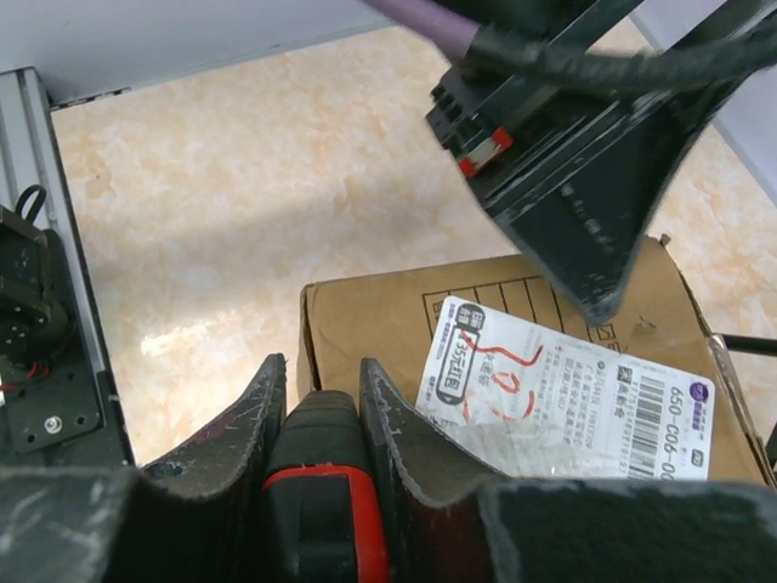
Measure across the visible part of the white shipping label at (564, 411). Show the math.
Real size ≈ 13.2 cm
Opposite edges: (425, 366), (708, 459)
Size in pixels = √((708 − 425)² + (459 − 366)²) = 298 px
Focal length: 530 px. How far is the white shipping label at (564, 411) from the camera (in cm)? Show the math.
Distance = focal length × real size / size in pixels = 530 × 13.2 / 298 = 23.5 cm
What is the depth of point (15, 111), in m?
0.550
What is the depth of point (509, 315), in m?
0.235
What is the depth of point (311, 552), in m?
0.067
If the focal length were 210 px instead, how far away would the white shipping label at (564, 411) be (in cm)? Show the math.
Distance = focal length × real size / size in pixels = 210 × 13.2 / 298 = 9.3 cm
